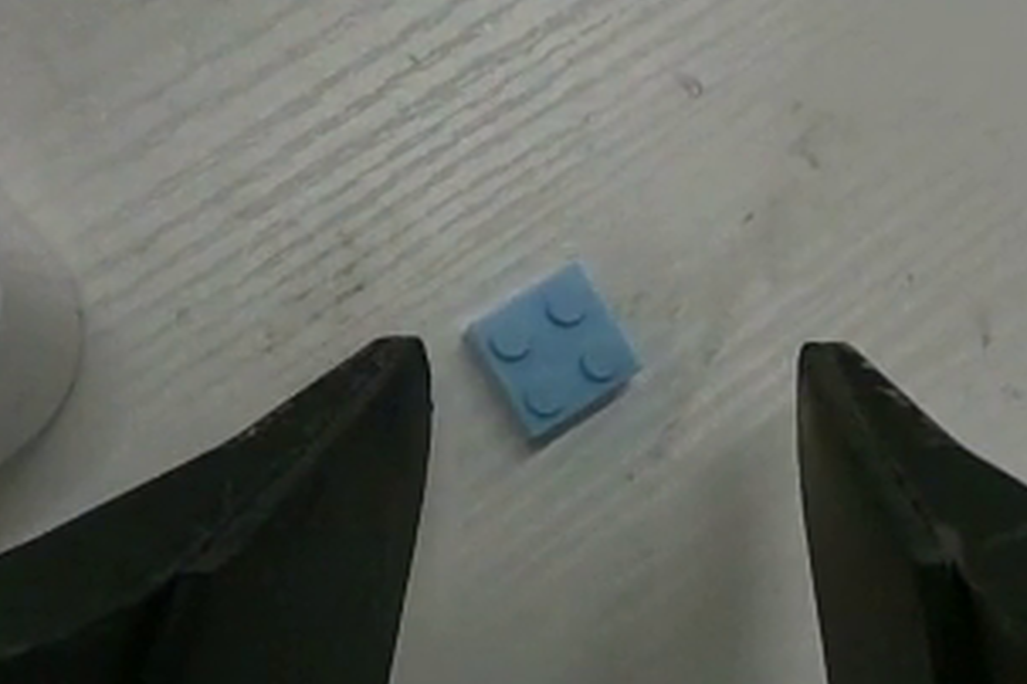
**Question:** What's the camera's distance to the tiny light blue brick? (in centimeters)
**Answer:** 16.2

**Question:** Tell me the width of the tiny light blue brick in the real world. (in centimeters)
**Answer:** 1.6

